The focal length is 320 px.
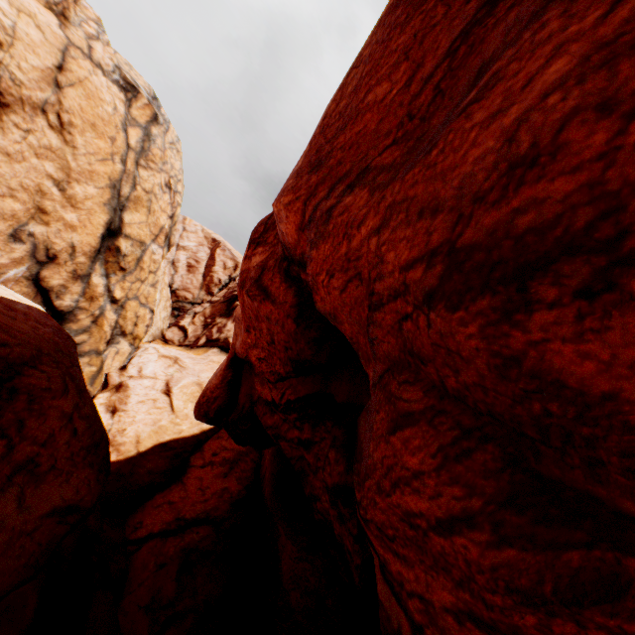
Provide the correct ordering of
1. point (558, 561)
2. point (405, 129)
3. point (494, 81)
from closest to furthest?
point (558, 561)
point (494, 81)
point (405, 129)

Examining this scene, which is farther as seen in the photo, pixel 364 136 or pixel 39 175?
pixel 39 175

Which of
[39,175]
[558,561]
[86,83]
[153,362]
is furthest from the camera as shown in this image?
[153,362]

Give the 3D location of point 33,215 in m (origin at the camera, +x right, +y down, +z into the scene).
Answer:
(-12.04, -4.31, 13.45)

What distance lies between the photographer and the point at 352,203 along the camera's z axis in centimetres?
302

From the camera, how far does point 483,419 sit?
6.80 feet

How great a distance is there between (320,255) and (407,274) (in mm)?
1379

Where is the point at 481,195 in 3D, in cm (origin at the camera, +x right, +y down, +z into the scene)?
(89, -66, 171)

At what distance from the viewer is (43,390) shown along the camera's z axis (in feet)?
11.7

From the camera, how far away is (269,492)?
586 inches

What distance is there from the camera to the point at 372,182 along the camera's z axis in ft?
9.71

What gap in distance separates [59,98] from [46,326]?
15.2 meters

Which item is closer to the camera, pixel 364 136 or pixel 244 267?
pixel 364 136

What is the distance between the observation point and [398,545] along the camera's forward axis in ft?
8.49

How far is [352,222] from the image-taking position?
288 centimetres

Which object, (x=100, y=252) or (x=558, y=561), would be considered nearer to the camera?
(x=558, y=561)

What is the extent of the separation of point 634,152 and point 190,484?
19413mm

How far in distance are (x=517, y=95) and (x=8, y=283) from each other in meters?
18.1

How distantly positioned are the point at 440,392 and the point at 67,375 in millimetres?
4156

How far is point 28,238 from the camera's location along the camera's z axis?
13.5 meters

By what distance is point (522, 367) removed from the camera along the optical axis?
149cm

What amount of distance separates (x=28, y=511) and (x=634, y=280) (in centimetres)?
563

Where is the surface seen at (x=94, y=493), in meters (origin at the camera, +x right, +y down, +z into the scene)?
(-2.96, 2.34, 4.21)
